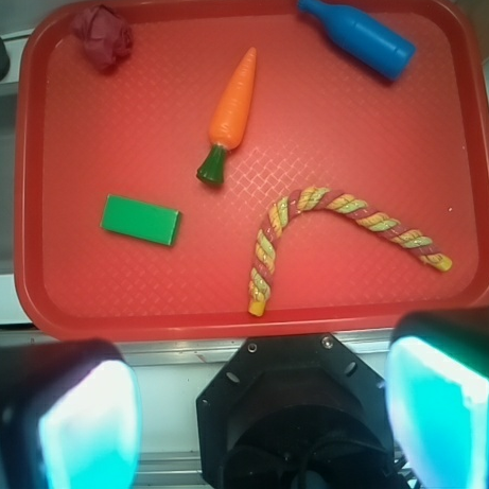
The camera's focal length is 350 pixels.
The physical length of the green block at <140, 220> comes to roughly 6.4 cm.
Along the camera's viewing axis, the toy carrot at <230, 111> is 29.1 cm out.
The red tray at <48, 297> and the toy carrot at <230, 111> sit about 22.1 cm from each other.
The green block at <140, 220> lies at a distance from the blue bottle at <359, 36> of about 24.1 cm.
